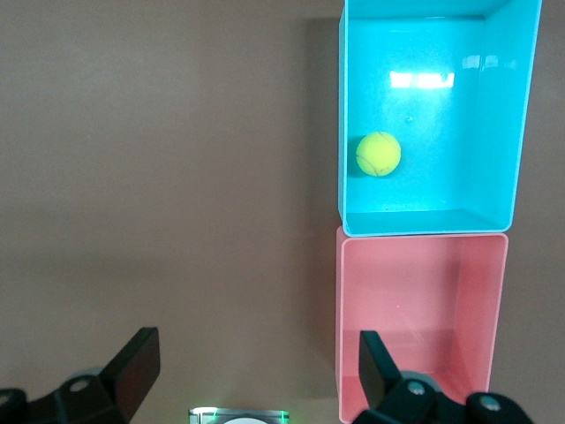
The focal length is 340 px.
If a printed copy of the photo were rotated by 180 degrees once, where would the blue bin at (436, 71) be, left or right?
Left.
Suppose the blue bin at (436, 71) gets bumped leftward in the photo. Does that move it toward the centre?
Yes.
